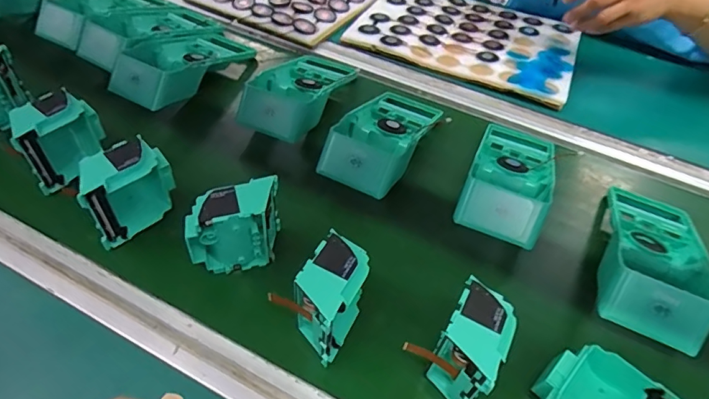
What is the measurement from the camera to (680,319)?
1.190ft

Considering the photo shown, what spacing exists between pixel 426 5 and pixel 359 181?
446 millimetres

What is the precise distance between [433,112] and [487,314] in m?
0.310

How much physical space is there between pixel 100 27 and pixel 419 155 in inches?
17.02

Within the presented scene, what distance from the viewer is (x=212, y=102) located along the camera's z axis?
57.3 centimetres

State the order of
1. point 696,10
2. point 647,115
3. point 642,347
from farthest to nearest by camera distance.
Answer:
point 647,115 > point 696,10 > point 642,347

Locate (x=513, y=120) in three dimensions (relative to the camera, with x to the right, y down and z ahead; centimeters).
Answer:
(20.0, -10.0, 57.4)

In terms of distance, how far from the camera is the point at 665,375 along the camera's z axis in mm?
377

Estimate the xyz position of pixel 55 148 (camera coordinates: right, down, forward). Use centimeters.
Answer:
(-28.8, -4.9, 43.7)

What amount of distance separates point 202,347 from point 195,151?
0.250 meters

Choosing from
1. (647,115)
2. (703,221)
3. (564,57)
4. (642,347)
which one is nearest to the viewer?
(642,347)

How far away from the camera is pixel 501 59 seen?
0.658 metres

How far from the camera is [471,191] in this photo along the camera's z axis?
43.1cm

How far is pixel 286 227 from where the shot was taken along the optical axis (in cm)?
44.2

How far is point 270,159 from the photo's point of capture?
0.518m

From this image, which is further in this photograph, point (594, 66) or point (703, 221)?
point (594, 66)

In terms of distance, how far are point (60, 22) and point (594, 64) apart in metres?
0.793

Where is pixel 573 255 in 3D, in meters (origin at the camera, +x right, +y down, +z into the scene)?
(0.220, 0.056, 0.457)

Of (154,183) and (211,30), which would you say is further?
(211,30)

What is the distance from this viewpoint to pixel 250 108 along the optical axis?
0.539 m

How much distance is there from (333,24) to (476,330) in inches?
21.20

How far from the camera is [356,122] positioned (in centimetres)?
51.4
